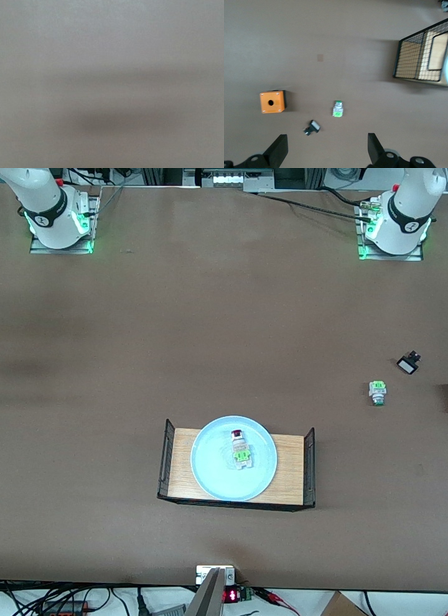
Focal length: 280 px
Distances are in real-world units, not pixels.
- Give an estimate of the distance between the point at 150,110 and the point at 28,87. Tell me briefly.
- The distance is about 0.248 metres.
- Give an estimate of the distance between the point at 30,141 and the point at 191,82. Tell me briefly.
- The distance is about 0.347 metres.
- Give an estimate of the distance between the point at 115,6 and the point at 122,16. Tell me briefly.
- The distance is about 0.022 metres.
- what is distance of the point at 150,110 to the camera
Tell me briefly.
- It's roughly 0.568 metres from the lens.
- Need depth of the point at 191,82 from the camera. Tell me briefly.
- I'd say 0.559 metres.
- Camera distance of the point at 170,129? Tell me briefly.
- I'd estimate 0.576 metres.
- how far away is the point at 30,141 from the camera in this shot
Tell me briefly.
- Roughly 0.576 metres from the viewpoint.
